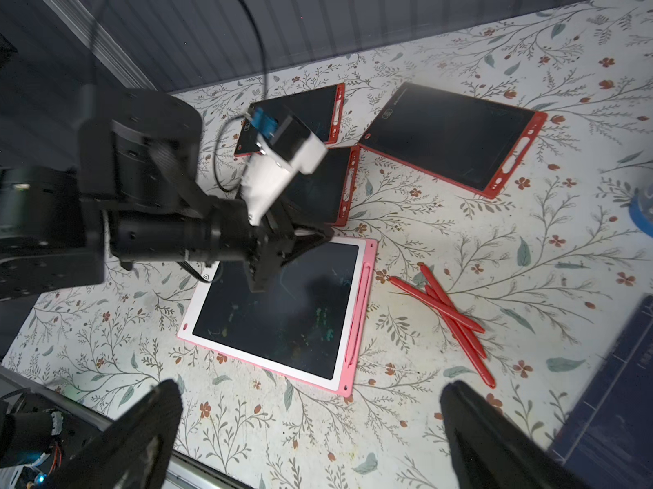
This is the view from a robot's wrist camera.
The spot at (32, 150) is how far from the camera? approx. 23.2 inches
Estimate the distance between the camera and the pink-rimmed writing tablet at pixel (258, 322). approx. 15.1 inches
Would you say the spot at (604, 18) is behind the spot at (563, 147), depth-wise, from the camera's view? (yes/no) yes
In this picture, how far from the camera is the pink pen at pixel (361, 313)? approx. 13.7 inches
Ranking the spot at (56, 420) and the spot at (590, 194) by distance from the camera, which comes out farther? the spot at (56, 420)
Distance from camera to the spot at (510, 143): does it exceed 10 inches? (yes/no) yes
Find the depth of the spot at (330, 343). approx. 13.6 inches
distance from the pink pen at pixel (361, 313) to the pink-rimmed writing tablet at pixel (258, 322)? approx. 5.7 inches
